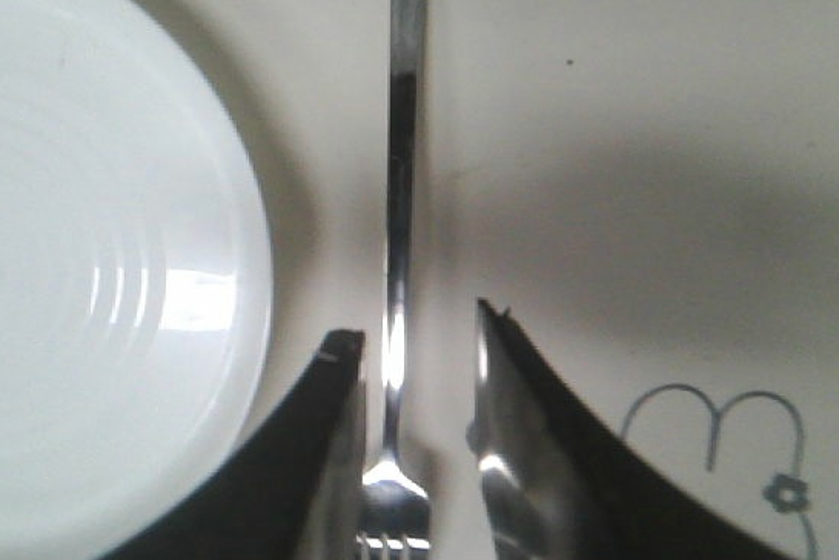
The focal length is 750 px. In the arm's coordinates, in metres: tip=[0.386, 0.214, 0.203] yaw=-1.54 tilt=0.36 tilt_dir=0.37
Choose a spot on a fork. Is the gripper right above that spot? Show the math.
Fork: pixel (394, 520)
Where the gripper would land: (469, 287)
Error right in the picture ≈ -0.020 m
Error up in the picture ≈ -0.058 m
Picture right, in the arm's axes = (cos(yaw), sin(yaw)) = (cos(-1.54), sin(-1.54)) = (0.031, -1.000)
Picture up, in the arm's axes = (-sin(yaw), cos(yaw)) = (1.000, 0.031)
Move = error right · picture right + error up · picture up = -0.020 · (0.031, -1.000) + (-0.058) · (1.000, 0.031) = (-0.059, 0.018) m
Target = tip + move = (0.386, 0.214) + (-0.059, 0.018) = (0.327, 0.232) m
Length of the move = √((-0.059)² + 0.018²) = 0.062 m
Lined up (within 0.02 m)? 0.062 ≥ 0.02, so no
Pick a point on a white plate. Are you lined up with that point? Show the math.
White plate: pixel (97, 240)
Where the gripper would land: (469, 287)
Error right in the picture ≈ -0.102 m
Error up in the picture ≈ 0.015 m
Picture right, in the arm's axes = (cos(yaw), sin(yaw)) = (cos(-1.54), sin(-1.54)) = (0.031, -1.000)
Picture up, in the arm's axes = (-sin(yaw), cos(yaw)) = (1.000, 0.031)
Move = error right · picture right + error up · picture up = -0.102 · (0.031, -1.000) + 0.015 · (1.000, 0.031) = (0.012, 0.102) m
Target = tip + move = (0.386, 0.214) + (0.012, 0.102) = (0.398, 0.316) m
Length of the move = √(0.012² + 0.102²) = 0.103 m
Lined up (within 0.02 m)? 0.103 ≥ 0.02, so no
